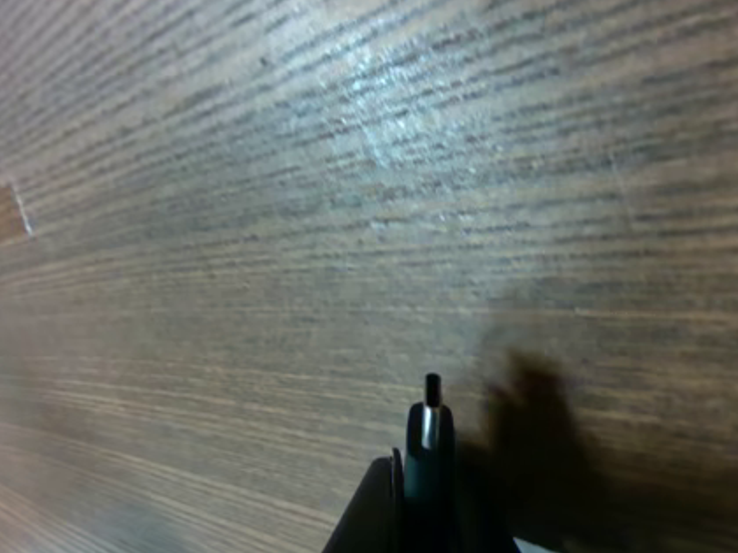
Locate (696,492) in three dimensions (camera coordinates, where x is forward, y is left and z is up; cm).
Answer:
(6.7, -4.1, -2.7)

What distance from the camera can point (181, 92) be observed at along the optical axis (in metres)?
0.110

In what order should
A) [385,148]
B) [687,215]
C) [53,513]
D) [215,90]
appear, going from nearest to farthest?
[687,215] → [385,148] → [215,90] → [53,513]

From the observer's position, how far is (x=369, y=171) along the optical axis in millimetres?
86

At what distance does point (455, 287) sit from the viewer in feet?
0.268

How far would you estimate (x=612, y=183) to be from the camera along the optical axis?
62 mm

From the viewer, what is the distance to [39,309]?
0.198 meters

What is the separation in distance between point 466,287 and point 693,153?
3.5 cm

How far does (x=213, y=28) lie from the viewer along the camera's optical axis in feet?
0.326

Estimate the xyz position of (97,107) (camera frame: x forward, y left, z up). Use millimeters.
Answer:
(133, 60, 37)

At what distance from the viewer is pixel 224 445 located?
14.3cm

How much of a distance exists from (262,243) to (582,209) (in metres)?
0.062

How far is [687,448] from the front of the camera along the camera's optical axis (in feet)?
0.216

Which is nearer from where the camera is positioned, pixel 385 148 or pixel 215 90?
pixel 385 148

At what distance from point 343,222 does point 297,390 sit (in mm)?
40

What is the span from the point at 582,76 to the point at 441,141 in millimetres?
21

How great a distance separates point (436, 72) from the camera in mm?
73

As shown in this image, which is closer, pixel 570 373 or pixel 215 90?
pixel 570 373

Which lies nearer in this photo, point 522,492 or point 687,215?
point 687,215

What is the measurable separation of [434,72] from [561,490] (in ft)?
0.200

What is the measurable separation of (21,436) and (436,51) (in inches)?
10.52

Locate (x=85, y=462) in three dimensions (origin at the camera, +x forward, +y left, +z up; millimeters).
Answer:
(217, 102, -68)

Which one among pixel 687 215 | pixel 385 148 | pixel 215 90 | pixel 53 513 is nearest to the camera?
pixel 687 215
